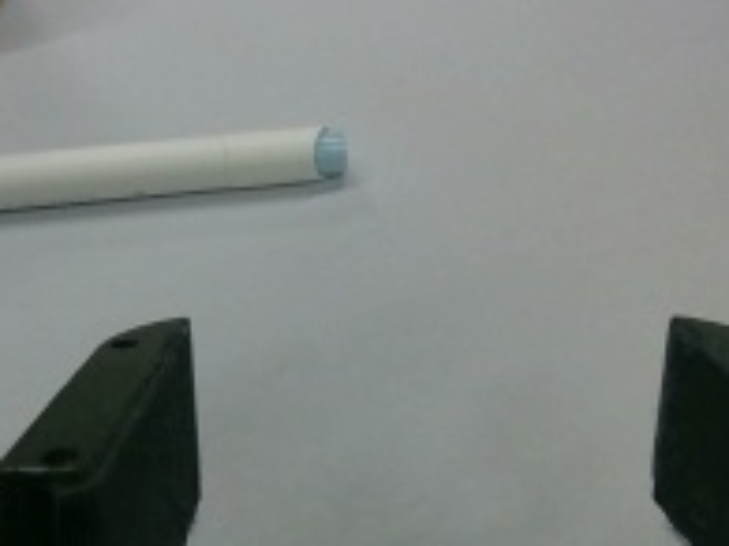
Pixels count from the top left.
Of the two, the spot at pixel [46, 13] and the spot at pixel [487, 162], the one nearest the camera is the spot at pixel [487, 162].
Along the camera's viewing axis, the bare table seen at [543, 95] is 22 cm out.
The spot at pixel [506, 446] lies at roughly 15 cm from the camera.
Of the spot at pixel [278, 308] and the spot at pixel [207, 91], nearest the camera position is the spot at pixel [278, 308].
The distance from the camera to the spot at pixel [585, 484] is 14 cm.
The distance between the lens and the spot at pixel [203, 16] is 25 cm.
